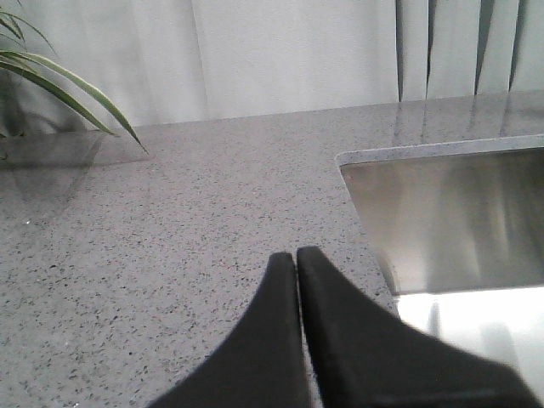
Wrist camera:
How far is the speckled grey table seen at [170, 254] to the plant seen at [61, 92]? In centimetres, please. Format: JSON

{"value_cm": 36.4}

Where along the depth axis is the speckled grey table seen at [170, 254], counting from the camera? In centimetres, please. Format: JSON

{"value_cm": 33.2}

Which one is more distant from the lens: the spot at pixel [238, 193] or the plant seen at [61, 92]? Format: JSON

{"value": "plant seen at [61, 92]"}

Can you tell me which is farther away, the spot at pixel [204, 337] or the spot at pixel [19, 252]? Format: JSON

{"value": "spot at pixel [19, 252]"}

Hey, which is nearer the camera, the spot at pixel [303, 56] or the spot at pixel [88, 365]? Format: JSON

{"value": "spot at pixel [88, 365]"}

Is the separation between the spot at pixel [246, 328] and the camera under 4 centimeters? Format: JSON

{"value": false}

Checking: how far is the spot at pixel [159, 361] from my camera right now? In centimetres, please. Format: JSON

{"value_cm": 23.6}

